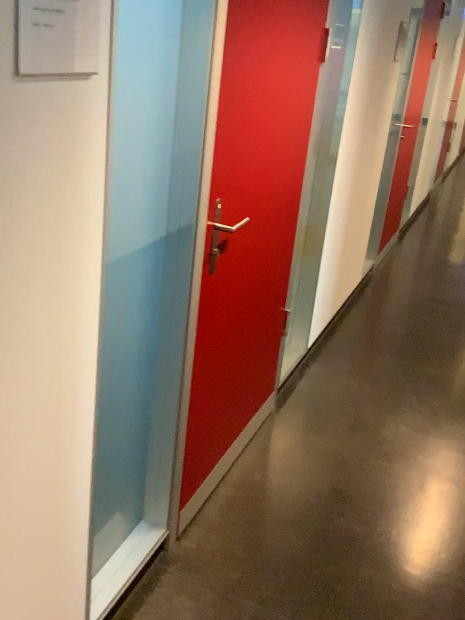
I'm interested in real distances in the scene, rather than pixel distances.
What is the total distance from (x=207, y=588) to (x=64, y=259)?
127 cm

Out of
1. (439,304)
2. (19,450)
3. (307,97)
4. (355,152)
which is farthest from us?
(439,304)

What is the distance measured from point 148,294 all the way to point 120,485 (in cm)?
57

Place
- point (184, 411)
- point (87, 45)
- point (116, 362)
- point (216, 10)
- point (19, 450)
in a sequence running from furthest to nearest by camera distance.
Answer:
point (184, 411) → point (116, 362) → point (216, 10) → point (19, 450) → point (87, 45)

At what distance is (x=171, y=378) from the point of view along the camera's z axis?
200cm

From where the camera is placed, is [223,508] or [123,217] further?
[223,508]

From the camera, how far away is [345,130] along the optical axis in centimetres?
326

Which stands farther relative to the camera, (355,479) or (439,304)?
(439,304)

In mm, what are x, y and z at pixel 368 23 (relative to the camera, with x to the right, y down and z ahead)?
(650, -1365, 3193)

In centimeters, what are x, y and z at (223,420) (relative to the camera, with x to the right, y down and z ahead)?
(-3, 40, 251)

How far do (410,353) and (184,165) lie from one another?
7.90 ft

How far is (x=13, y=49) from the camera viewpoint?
3.29ft

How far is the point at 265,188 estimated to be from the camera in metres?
2.31

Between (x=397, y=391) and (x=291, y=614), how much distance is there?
1.56 metres

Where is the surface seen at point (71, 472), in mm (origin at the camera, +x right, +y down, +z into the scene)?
(-353, 355, 1523)

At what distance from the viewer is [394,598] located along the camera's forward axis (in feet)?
7.11

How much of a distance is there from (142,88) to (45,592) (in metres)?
1.16

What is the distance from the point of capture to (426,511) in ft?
8.42

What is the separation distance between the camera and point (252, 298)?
253 centimetres

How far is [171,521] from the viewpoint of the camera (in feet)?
7.42

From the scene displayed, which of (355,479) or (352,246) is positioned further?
(352,246)

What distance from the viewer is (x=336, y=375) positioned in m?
3.49

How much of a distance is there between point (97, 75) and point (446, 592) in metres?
1.88
